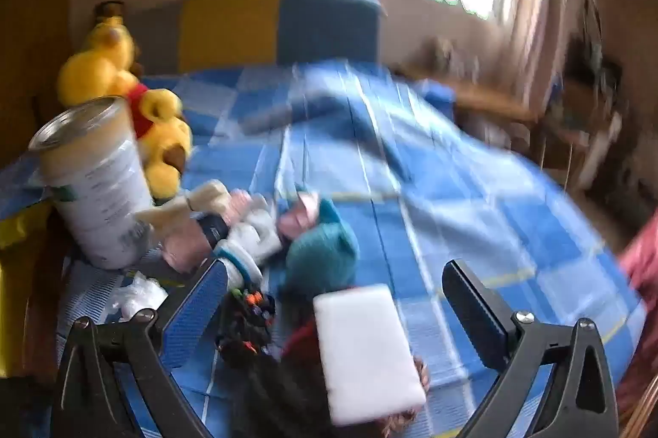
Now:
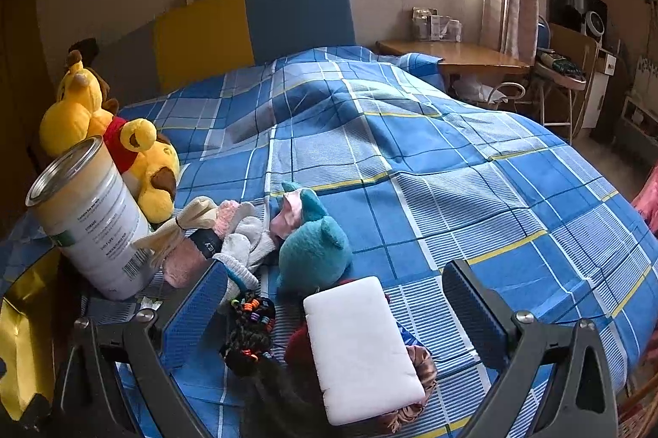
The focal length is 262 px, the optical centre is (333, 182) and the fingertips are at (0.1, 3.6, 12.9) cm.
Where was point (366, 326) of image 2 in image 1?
[375, 330]
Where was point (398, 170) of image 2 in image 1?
[405, 192]
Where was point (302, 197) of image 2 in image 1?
[321, 200]
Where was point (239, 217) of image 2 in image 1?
[249, 208]
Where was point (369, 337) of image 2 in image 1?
[377, 341]
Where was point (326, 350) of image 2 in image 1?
[333, 350]
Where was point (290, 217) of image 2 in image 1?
[302, 217]
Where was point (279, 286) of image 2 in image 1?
[281, 284]
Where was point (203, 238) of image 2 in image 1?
[210, 222]
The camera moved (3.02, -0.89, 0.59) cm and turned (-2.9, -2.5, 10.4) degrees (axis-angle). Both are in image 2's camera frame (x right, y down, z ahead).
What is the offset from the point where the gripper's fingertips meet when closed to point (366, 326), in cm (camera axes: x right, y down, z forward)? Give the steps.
In image 1: (375, 330)
Lens distortion: too large to triangulate
Depth by eye ≈ 15.0 cm
Right of the camera ≈ 2.1 cm
Down from the camera ≈ 9.3 cm
From the fingertips = (right, down, depth) - fingertips = (2.1, 9.3, 15.0) - (0.1, 3.6, 12.9) = (2.0, 5.7, 2.1) cm
Between the fingers? no
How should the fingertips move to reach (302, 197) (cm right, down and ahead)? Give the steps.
In image 1: (321, 200)
Lens distortion: small
Corrected for the turn = (321, 200) rotated by (2.9, 2.5, -10.4) degrees = (335, 188)
Parallax in x = 335 - 302 = 33 px
Pixels from centre = 335 - 333 = 2 px
Depth = (focal length × move right - pixels from centre × move ahead) / parallax = (262 × 3.02 - 2 × 0.59) / 33 = (791.24 - 1.18) / 33 = 790.06 / 33 = 23.9 cm
Right of the camera = (x - centre x) × depth / focal length = (302 - 333) × 23.9 / 262 = -2.8 cm
Down from the camera = (y - centre y) × depth / focal length = (197 - 182) × 23.9 / 262 = 1.4 cm
From the fingertips = (right, down, depth) - fingertips = (-2.8, 1.4, 23.9) - (0.1, 3.6, 12.9) = (-2.9, -2.2, 11.0) cm
Between the fingers? no
